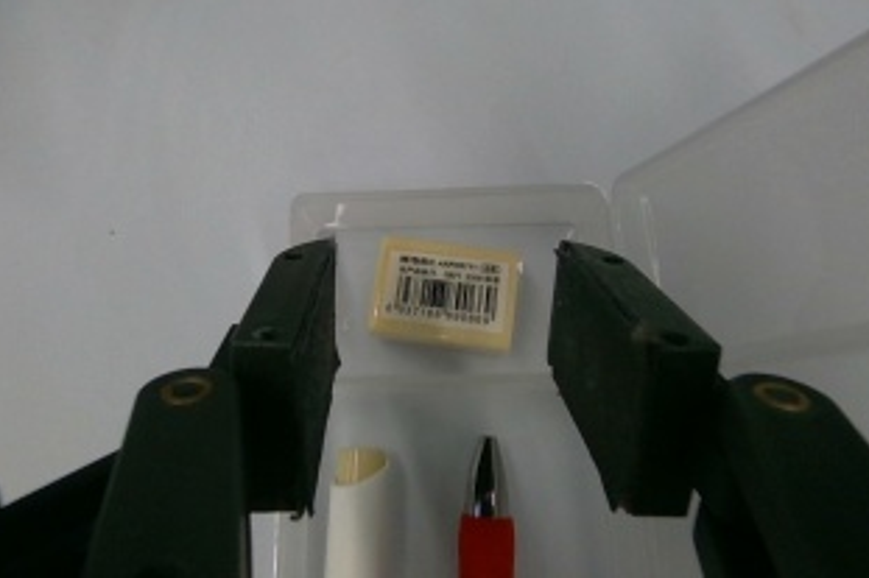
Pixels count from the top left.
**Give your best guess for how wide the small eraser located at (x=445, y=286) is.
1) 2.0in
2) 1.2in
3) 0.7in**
2

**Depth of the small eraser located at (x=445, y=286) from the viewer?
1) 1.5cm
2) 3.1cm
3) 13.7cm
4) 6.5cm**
3

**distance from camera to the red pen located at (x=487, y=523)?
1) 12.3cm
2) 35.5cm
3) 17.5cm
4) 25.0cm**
1

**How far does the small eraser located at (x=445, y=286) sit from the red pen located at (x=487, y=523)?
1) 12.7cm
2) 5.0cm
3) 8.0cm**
2

